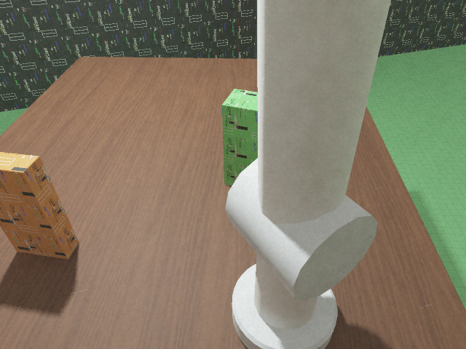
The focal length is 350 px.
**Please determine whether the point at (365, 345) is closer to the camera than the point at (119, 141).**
yes

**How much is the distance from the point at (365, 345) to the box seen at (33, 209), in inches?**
18.5 in

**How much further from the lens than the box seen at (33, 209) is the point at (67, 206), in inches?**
6.3 in

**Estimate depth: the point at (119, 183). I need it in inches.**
26.7 in

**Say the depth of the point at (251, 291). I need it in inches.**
18.0 in

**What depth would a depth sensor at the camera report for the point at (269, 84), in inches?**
9.0 in

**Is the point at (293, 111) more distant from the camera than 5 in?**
yes

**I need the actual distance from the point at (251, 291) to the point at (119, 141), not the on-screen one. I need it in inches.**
19.3 in

